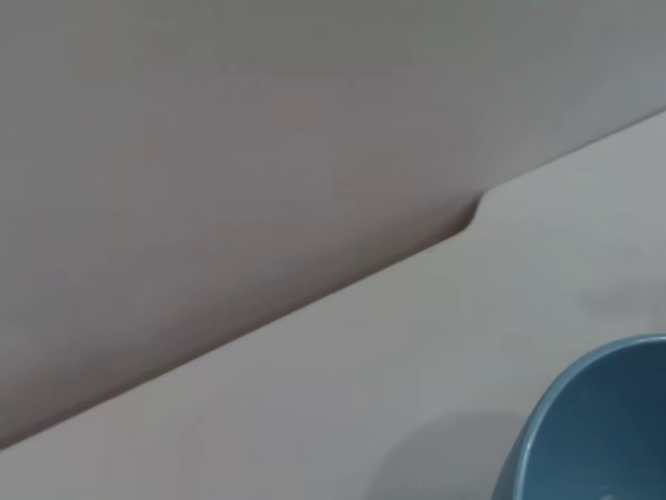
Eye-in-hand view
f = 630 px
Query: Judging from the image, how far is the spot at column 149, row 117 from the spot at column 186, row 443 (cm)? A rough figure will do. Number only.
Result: 15
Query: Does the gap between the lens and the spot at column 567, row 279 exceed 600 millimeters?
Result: No
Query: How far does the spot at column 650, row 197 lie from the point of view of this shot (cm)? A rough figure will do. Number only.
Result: 47
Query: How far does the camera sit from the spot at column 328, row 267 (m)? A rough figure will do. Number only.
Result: 0.40
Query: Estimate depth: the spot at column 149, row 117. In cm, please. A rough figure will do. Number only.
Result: 26
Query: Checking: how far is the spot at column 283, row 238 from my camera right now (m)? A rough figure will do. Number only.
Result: 0.36
